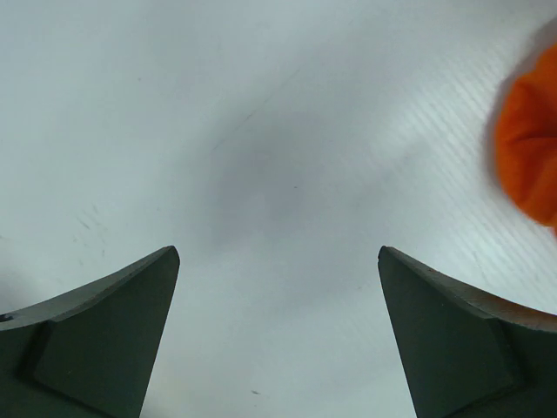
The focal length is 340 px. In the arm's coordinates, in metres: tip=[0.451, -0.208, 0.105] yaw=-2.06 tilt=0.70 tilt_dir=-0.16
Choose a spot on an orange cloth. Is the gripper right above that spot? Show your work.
Orange cloth: at (526, 124)
Where the gripper would land: (313, 210)
Gap right in the picture ≈ 0.118 m
Gap up in the picture ≈ 0.056 m
Picture right, in the arm's axes = (cos(yaw), sin(yaw)) = (cos(-2.06), sin(-2.06)) = (-0.470, -0.883)
Picture up, in the arm's axes = (-sin(yaw), cos(yaw)) = (0.883, -0.470)
Move = gap right × picture right + gap up × picture up = 0.118 × (-0.470, -0.883) + 0.056 × (0.883, -0.470) = (-0.006, -0.131) m
New position = tip + move = (0.451, -0.208) + (-0.006, -0.131) = (0.445, -0.339) m
Distance to move = √((-0.006)² + (-0.131)²) = 0.131 m
Lined up (within 0.02 m)? 0.131 ≥ 0.02, so no
